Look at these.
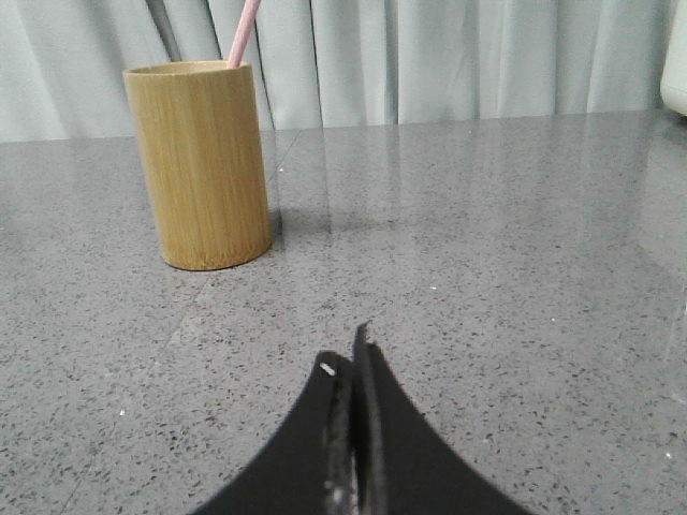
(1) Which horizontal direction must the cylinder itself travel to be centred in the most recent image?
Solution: right
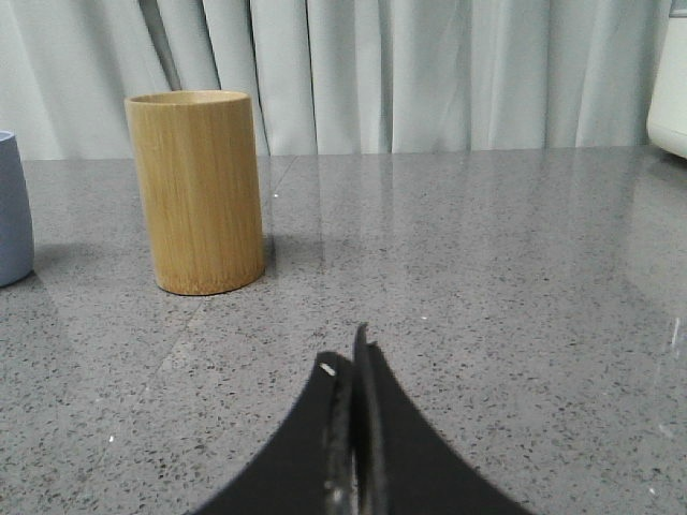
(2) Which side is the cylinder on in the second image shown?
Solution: left
